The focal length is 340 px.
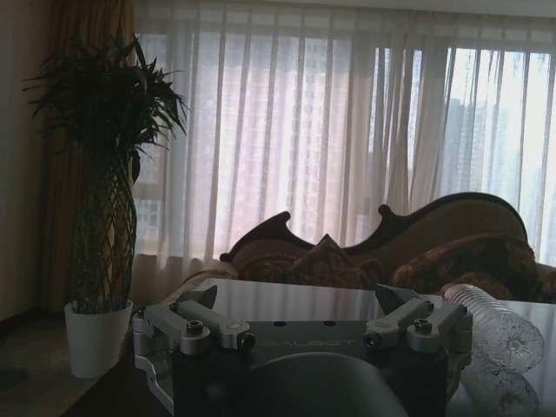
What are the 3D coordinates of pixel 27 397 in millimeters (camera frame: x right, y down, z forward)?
(-1122, 824, 1515)

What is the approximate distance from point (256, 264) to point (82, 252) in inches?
35.47

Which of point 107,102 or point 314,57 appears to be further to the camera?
point 314,57

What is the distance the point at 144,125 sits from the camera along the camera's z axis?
5.864 feet

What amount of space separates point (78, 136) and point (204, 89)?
1.01 meters

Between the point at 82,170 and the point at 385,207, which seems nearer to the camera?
the point at 385,207

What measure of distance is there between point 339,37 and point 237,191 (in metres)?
1.31

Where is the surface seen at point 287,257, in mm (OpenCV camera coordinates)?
(37, 217, 1653)

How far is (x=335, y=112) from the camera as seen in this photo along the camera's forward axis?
244.8 cm

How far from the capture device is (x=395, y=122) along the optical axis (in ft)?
8.00

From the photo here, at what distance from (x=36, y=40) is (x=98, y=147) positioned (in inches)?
43.95

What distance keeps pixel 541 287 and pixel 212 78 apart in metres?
2.30

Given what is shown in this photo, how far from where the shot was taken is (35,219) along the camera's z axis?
2.30 meters

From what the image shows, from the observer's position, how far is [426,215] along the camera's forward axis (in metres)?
1.87

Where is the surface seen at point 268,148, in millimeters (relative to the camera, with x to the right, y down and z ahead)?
(-75, -456, 2460)

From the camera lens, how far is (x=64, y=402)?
57.42 inches

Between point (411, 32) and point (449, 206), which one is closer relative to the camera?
point (449, 206)

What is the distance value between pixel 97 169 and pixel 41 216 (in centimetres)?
99.5

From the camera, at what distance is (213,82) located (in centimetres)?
244.7

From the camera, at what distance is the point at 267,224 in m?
1.89

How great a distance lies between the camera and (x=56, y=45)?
7.494 ft
